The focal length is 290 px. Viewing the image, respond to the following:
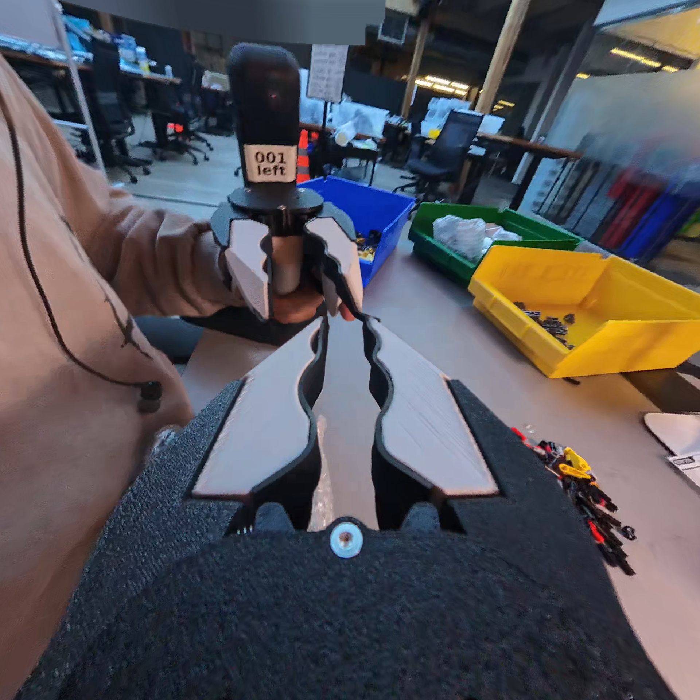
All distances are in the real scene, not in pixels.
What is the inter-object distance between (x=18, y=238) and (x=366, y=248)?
512 millimetres

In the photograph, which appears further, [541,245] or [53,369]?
[541,245]

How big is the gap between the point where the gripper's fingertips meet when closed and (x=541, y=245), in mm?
576

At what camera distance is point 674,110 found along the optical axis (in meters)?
3.340

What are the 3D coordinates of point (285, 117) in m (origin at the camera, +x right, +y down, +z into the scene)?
(-0.045, -0.163, 0.206)

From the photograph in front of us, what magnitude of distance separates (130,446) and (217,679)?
0.631 ft

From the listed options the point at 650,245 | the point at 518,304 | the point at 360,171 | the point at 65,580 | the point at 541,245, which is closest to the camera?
the point at 65,580

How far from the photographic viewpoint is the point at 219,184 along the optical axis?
10.987ft

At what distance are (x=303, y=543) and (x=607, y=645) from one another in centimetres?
4.8

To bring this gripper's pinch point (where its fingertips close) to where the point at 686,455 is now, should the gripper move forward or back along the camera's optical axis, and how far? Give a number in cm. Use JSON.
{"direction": "forward", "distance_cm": 16.1}

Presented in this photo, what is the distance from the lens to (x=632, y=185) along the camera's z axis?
389.3 centimetres

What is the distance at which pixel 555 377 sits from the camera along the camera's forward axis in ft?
1.291

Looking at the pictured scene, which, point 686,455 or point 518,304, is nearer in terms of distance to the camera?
point 686,455

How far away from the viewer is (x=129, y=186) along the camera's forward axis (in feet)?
9.114

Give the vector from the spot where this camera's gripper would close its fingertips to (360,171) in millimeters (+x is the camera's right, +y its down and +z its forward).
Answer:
(93, -1588, 2490)

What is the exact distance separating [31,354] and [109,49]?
3794mm

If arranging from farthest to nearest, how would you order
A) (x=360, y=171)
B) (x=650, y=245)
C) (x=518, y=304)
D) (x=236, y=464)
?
(x=650, y=245) > (x=360, y=171) > (x=518, y=304) > (x=236, y=464)

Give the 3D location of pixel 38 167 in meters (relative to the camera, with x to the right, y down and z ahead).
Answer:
(-0.199, -0.116, 0.187)

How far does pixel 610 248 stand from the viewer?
13.645ft

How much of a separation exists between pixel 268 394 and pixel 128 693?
60mm

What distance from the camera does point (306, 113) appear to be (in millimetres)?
2468

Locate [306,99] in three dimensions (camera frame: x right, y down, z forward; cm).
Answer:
(-36.3, -207.1, 242.6)

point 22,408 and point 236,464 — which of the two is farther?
point 22,408

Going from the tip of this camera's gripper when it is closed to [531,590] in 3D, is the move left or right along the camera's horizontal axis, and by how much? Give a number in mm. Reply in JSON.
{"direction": "right", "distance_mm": 28}

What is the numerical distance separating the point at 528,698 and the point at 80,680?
0.057 metres

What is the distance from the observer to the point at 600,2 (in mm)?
4555

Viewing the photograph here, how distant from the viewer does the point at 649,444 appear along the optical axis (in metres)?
0.327
